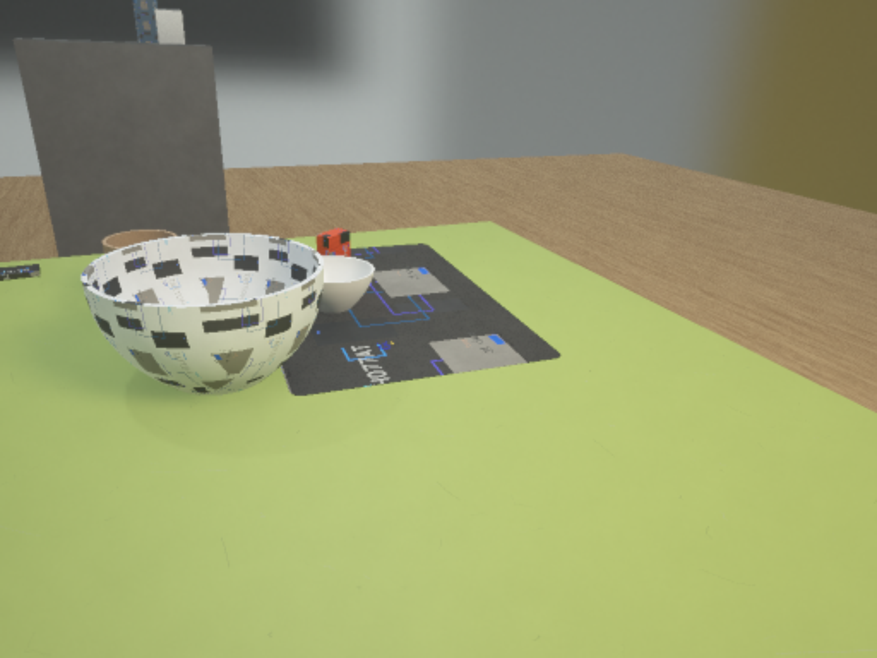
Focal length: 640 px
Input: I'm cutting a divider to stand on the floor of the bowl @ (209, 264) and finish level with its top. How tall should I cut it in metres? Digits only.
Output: 0.110
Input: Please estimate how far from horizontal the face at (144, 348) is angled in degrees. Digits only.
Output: 72
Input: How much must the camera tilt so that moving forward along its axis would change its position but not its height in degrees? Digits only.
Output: 24
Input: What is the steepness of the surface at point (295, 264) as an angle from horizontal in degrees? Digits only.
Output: 83
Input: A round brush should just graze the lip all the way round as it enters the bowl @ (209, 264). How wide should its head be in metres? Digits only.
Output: 0.210
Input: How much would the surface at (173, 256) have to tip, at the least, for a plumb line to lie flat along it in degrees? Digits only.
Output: 6
